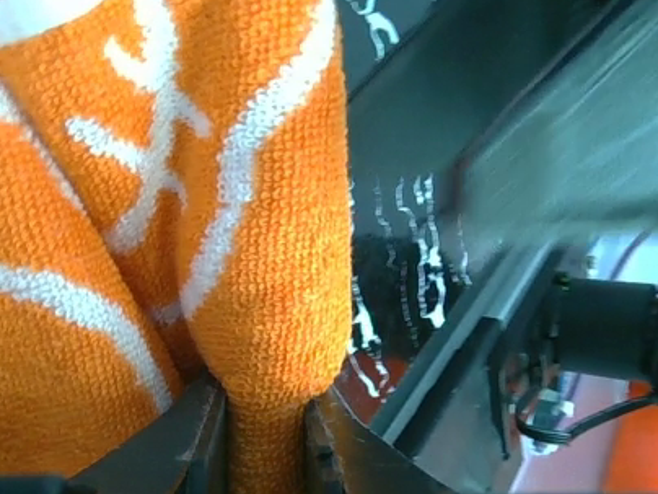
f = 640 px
the cloth at (51, 193) fingertip range: 6.5 cm
